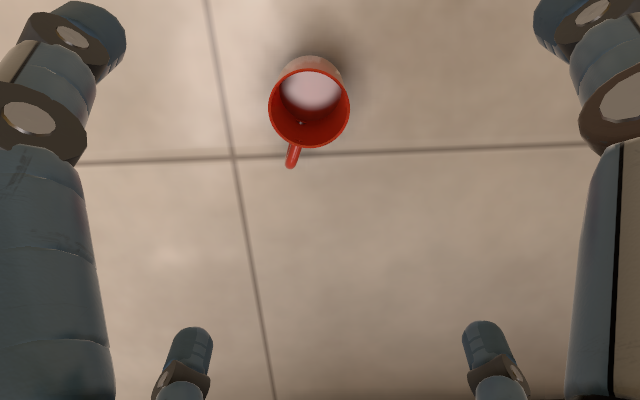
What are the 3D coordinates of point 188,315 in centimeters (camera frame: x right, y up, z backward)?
(-18.8, -16.5, -55.5)

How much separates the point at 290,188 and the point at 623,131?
38.7cm

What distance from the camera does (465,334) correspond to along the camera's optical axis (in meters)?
0.206

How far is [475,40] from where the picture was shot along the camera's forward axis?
1.194 feet

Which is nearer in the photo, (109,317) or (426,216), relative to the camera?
(426,216)

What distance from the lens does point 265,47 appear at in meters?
0.366

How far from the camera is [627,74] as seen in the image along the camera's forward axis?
7.7cm

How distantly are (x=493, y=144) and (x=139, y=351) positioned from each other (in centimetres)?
57.5

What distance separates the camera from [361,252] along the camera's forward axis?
1.627 ft

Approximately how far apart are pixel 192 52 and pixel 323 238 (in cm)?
25.3

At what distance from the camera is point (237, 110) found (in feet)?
1.306

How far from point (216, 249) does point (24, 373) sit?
45.5 cm

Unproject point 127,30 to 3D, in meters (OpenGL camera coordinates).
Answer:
(-0.177, 0.156, -0.358)

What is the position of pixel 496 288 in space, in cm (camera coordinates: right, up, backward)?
(24.0, -12.0, -52.9)

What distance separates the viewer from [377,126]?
0.408 m

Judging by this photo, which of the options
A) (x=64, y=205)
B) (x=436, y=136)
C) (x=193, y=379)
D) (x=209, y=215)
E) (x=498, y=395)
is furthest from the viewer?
(x=209, y=215)

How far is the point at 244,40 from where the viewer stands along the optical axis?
0.363m

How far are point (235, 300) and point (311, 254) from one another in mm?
134

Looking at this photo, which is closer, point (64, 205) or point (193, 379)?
point (64, 205)

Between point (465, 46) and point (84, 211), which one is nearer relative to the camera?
point (84, 211)

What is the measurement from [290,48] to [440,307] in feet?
1.306

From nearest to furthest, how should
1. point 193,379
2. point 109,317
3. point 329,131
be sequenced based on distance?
point 193,379 → point 329,131 → point 109,317

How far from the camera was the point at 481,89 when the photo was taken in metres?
0.388
